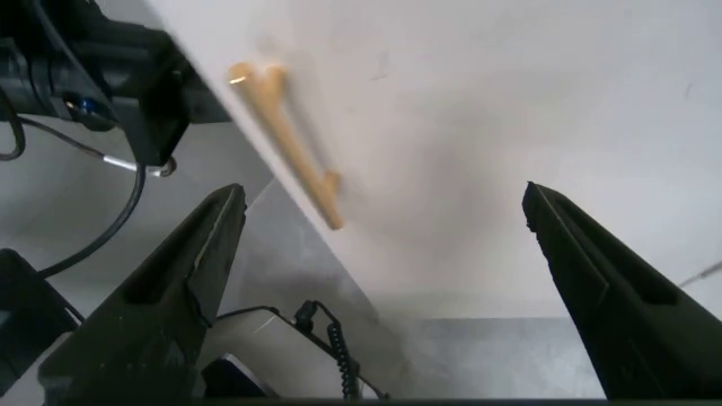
Compute the depth difference, point x=302, y=288 minus point x=558, y=371. No need to be exact.

Compared with point x=558, y=371, point x=302, y=288 is farther from the lens by 213 millimeters.

Please tell me whether point x=531, y=379 or point x=272, y=237 is farther from the camera.

Out of point x=531, y=379 and point x=272, y=237, the one further from the camera is point x=272, y=237.

Report the depth value at point x=562, y=369. No need to be exact.

In camera coordinates, point x=562, y=369 has a depth of 691 millimeters.

What distance separates point x=281, y=280 from the camera? No need to be exact.

Seen from the camera, point x=281, y=280 lies at a depth of 928 millimeters.

What depth does the camera see point x=271, y=211 at? No need to be exact.

In this image, the depth of point x=271, y=211 is roughly 1016 millimeters.

Straight-line distance, point x=558, y=371 to point x=272, y=237? No need to be exact.

In the real scene, point x=558, y=371 and point x=272, y=237 are separated by 710 millimeters, point to point.

Give an estimate of the distance between point x=271, y=211 and point x=531, y=379. No need to be exact.

A string stretched from point x=271, y=211 to point x=531, y=379 would measure 723 millimeters.

